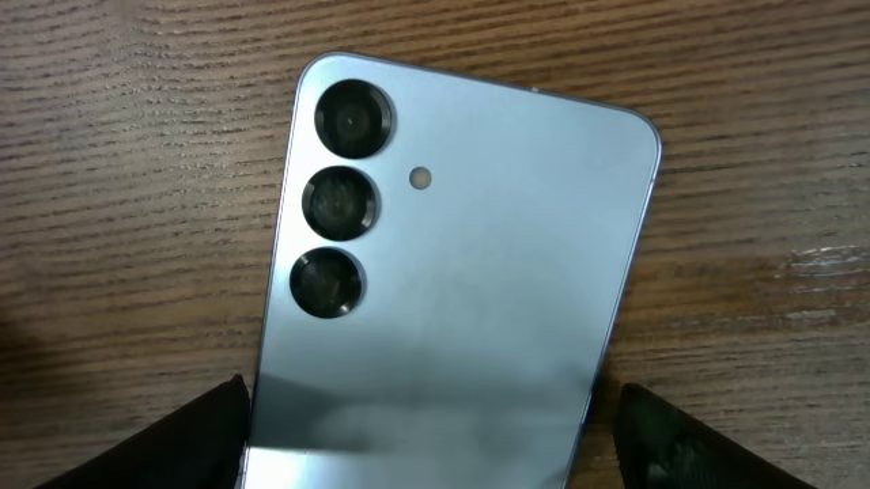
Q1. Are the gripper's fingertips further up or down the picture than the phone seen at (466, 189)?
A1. Down.

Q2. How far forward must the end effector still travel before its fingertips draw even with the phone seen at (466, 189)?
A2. 1.2cm.

